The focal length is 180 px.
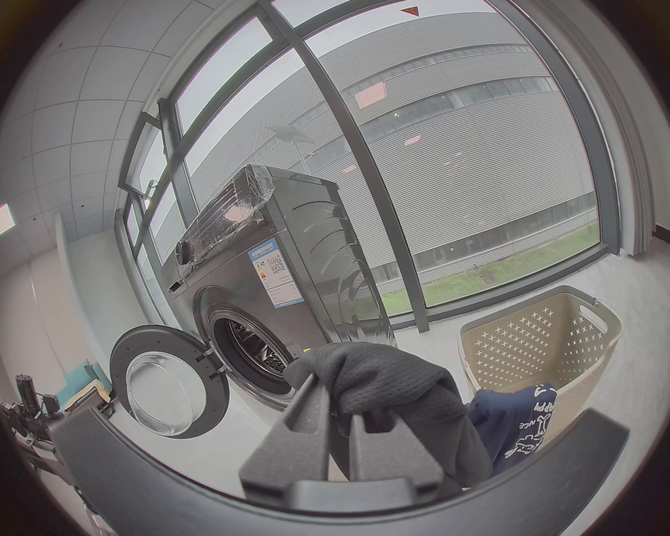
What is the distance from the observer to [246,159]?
1079 mm

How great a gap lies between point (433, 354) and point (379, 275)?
0.516 metres

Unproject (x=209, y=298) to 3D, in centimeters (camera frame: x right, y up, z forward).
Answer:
(-32.7, -8.1, 41.1)

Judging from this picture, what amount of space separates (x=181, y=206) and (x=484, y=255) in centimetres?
230.8

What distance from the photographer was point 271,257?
0.279 metres

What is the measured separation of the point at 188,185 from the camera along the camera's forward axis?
134.7cm

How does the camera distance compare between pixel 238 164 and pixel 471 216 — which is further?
pixel 238 164

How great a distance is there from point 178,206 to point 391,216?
1.777 m

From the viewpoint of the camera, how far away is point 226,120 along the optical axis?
102.8 centimetres

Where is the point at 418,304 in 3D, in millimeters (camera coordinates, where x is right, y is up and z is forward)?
(434, -190, 888)

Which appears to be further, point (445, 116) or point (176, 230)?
point (176, 230)

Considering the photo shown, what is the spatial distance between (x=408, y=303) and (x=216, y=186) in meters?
1.686

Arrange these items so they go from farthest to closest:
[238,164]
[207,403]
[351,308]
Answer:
[238,164], [207,403], [351,308]

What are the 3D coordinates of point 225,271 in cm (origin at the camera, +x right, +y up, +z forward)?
(-22.0, -0.8, 33.2)

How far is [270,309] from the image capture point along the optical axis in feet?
1.046

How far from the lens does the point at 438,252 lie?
0.915 meters

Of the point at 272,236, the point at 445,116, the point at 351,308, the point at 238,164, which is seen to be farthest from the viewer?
the point at 238,164

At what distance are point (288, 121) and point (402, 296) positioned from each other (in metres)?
1.265

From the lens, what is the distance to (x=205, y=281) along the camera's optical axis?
376 mm

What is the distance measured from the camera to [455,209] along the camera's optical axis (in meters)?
0.815

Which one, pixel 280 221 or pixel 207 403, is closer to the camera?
pixel 280 221

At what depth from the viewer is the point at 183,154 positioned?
126.8 cm

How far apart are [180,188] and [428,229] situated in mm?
2053
